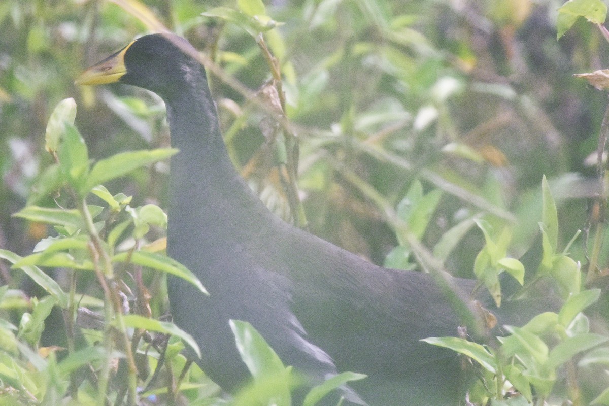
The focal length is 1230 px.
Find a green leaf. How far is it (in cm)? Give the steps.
Position in the image: (161, 265)
Endpoints: (116, 254), (208, 293)
Size in pixels = √((208 - 116)² + (293 - 254)²) = 100 px
Actual size ≈ 3.6 cm
Depth = focal length × actual size / size in pixels = 1230 × 3.6 / 100 = 44.3 cm
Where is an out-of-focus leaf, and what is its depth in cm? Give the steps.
Position in the image: (549, 213)
Endpoints: (543, 175), (554, 251)
Size in pixels = √((554 - 543)² + (251 - 175)²) = 77 px
Actual size ≈ 3.2 cm
Depth = focal length × actual size / size in pixels = 1230 × 3.2 / 77 = 51.1 cm
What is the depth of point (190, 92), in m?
0.61
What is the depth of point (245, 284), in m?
0.56
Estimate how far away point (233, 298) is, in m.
0.56
